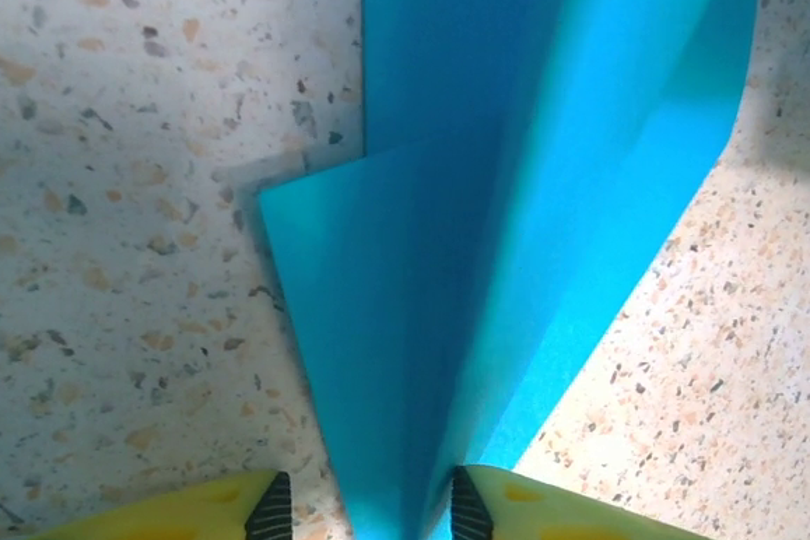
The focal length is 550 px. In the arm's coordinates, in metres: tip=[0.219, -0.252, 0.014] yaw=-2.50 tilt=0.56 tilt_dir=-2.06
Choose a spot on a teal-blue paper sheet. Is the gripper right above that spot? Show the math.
Teal-blue paper sheet: pixel (553, 94)
Where the gripper would land: (355, 473)
Offset right in the image ≈ 0.040 m
Offset up in the image ≈ 0.066 m
Image right, in the arm's axes = (cos(yaw), sin(yaw)) = (cos(-2.50), sin(-2.50)) = (-0.801, -0.598)
Image up, in the arm's axes = (-sin(yaw), cos(yaw)) = (0.598, -0.801)
Move = offset right · image right + offset up · image up = 0.040 · (-0.801, -0.598) + 0.066 · (0.598, -0.801) = (0.007, -0.077) m
Goal = tip + move = (0.219, -0.252) + (0.007, -0.077) = (0.226, -0.329) m
Distance to move = √(0.007² + (-0.077)²) = 0.077 m
Lined up (within 0.02 m)? 0.077 ≥ 0.02, so no
